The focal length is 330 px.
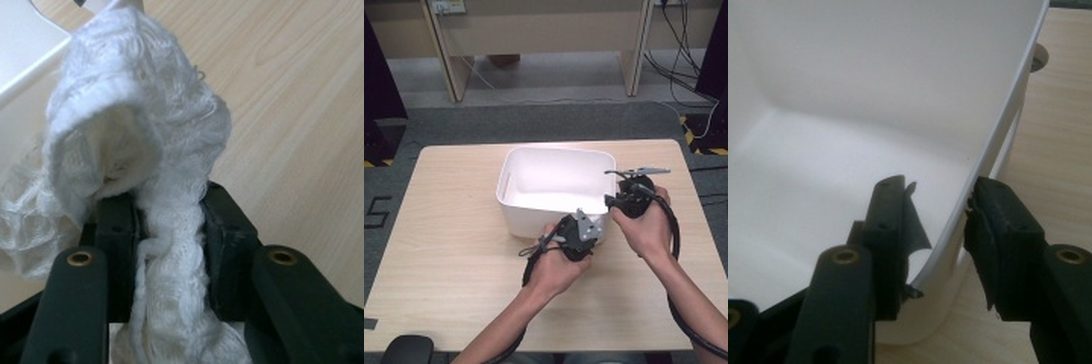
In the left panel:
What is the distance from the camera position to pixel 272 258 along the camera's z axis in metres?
0.073

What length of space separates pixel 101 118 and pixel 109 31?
23 mm

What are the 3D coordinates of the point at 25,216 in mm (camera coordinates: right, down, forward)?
(-49, 11, 98)

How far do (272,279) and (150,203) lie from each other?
3.6 cm

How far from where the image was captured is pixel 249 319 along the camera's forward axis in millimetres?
76

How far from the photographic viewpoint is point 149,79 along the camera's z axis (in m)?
0.078

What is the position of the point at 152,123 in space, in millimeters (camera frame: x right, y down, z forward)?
(-7, -14, 78)

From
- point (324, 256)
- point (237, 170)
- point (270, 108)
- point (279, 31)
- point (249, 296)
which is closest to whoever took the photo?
point (249, 296)

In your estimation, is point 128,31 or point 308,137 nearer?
point 128,31

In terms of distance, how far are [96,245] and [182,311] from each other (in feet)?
0.082

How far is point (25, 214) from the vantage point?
0.098 meters

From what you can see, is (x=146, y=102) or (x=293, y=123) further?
(x=293, y=123)

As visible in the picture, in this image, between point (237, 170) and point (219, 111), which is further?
point (237, 170)

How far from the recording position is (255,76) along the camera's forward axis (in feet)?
0.890

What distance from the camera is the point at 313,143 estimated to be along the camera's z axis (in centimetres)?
23.5

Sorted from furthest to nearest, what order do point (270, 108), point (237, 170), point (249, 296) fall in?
point (270, 108), point (237, 170), point (249, 296)

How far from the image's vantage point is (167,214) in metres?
0.087

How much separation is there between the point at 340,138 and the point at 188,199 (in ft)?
0.596

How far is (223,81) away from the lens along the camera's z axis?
271 millimetres

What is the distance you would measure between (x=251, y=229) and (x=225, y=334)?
0.027 m

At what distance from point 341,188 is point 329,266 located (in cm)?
5.1

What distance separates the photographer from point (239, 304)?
0.260 feet

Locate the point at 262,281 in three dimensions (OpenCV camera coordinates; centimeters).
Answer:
(1.6, 1.9, 6.7)
